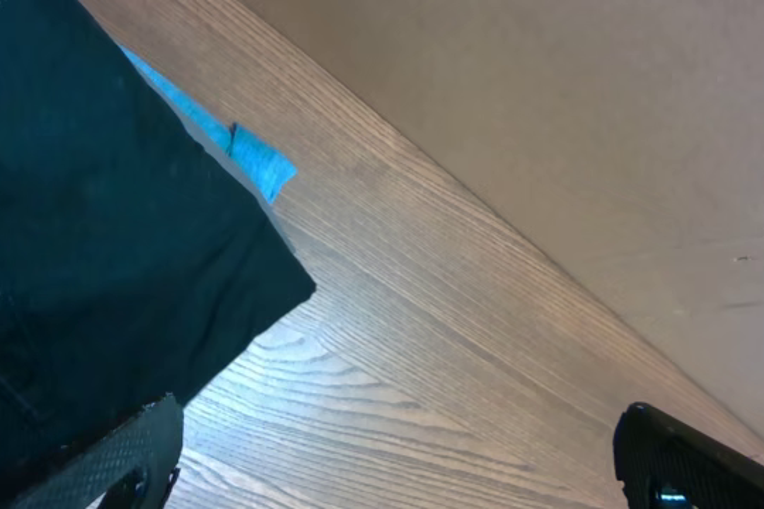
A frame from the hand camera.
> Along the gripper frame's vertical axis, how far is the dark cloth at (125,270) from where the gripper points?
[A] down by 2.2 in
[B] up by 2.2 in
A
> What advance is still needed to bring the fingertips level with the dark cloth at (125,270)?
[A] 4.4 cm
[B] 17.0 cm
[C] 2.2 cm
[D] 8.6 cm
B
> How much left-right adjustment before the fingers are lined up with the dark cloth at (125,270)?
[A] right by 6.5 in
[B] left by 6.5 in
B
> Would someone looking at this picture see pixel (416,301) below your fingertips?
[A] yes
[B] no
B
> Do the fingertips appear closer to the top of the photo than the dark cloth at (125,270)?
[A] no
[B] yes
A
